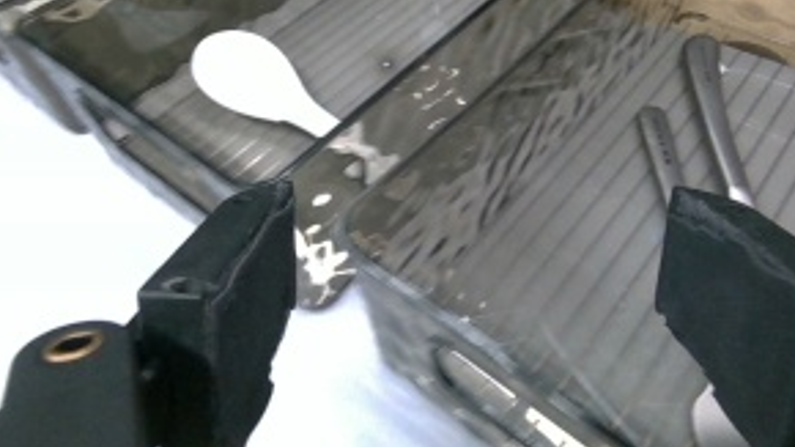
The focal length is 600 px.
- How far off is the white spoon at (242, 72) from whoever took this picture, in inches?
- 11.7 inches
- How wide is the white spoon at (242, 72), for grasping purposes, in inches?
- 1.5 inches
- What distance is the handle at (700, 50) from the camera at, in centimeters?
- 30.0 centimeters
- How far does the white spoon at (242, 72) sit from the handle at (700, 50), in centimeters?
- 23.0 centimeters
